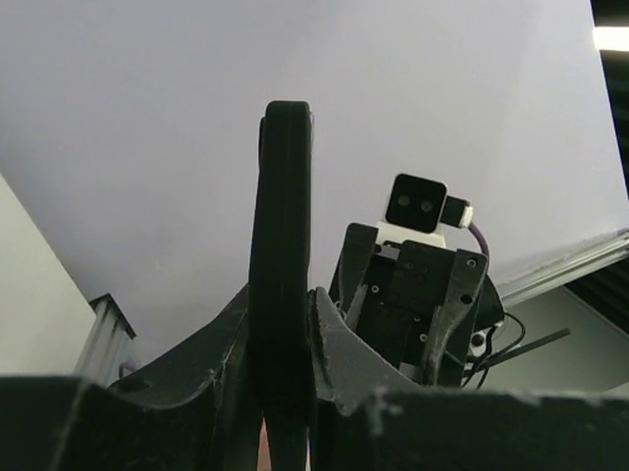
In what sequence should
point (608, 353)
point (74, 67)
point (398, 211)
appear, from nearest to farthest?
point (398, 211) → point (74, 67) → point (608, 353)

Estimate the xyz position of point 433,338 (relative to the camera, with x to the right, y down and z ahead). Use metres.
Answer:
(0.075, 0.065, 0.309)

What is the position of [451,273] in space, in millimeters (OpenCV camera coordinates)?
(90, 25, 327)

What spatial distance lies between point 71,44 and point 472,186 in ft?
2.169

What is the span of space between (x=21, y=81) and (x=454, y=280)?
0.645 m

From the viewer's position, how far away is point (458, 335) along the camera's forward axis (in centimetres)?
32.7

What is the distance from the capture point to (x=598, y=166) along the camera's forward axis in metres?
0.881

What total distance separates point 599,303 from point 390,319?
11.423 feet

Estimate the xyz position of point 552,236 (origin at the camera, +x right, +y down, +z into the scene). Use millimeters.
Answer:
(439, 1, 911)

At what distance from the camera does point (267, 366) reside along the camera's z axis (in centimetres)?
10.1

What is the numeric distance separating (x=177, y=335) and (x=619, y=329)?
3.180 metres

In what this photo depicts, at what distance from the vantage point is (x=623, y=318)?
308.8 centimetres

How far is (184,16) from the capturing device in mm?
676

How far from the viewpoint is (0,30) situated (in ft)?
2.076

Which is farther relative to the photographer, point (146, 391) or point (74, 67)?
point (74, 67)

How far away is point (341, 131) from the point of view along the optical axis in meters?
0.783

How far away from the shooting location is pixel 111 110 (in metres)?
0.700

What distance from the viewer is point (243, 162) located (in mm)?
769

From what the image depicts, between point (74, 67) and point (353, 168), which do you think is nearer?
point (74, 67)

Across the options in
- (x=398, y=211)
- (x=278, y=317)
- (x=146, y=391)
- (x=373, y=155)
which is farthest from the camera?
(x=373, y=155)

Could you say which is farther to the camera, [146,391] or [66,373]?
[66,373]

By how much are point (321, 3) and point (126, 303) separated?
0.566 metres

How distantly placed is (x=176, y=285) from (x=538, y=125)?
673 millimetres
